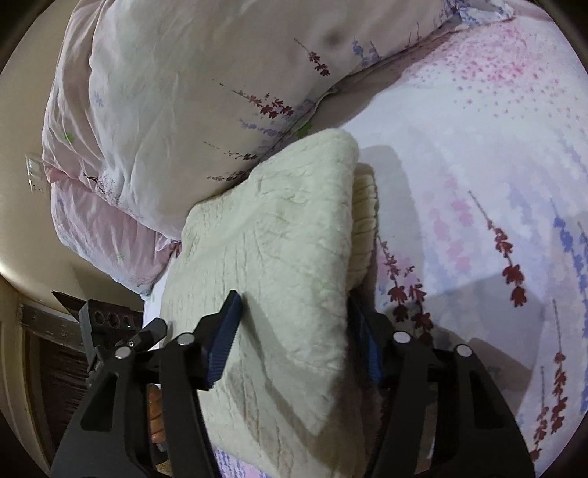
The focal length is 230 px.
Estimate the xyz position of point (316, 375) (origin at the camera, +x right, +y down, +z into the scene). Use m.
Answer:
(0.010, 0.056, 0.082)

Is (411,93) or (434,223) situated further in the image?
(411,93)

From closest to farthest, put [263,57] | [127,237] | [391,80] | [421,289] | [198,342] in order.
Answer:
[198,342] → [421,289] → [263,57] → [391,80] → [127,237]

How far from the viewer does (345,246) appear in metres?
0.103

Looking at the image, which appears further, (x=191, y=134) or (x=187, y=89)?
(x=191, y=134)

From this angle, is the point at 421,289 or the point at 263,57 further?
the point at 263,57

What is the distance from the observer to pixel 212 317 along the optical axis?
0.310 ft

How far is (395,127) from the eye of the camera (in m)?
0.131

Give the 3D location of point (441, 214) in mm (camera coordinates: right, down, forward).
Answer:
(76, -13, 97)

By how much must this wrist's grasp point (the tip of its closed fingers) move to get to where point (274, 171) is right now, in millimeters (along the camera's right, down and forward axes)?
(-14, -86, 27)

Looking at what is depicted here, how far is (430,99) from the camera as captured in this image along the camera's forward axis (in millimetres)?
112

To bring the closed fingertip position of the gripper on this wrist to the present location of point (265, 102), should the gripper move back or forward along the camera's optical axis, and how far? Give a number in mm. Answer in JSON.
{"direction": "forward", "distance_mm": 26}

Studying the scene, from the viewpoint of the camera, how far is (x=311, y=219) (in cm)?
11.1

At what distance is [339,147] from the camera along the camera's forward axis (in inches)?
4.66

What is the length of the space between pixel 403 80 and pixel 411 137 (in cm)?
6.6

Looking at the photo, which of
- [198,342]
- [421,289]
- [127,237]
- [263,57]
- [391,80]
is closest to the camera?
[198,342]

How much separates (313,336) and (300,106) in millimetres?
184

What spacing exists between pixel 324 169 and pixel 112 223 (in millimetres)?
451

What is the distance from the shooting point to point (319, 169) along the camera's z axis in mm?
120

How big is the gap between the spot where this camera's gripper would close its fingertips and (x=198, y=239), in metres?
0.167

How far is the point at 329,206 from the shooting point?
0.350 ft

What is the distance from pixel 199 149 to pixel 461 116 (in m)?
0.211

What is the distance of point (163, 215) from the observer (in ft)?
0.896

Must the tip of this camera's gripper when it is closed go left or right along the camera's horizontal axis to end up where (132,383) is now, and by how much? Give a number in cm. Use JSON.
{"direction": "left", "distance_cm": 5.5}

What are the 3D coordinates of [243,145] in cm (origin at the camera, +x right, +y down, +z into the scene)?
(-4.7, -9.1, 19.7)

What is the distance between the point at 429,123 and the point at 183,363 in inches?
7.00

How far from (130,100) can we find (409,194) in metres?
0.219
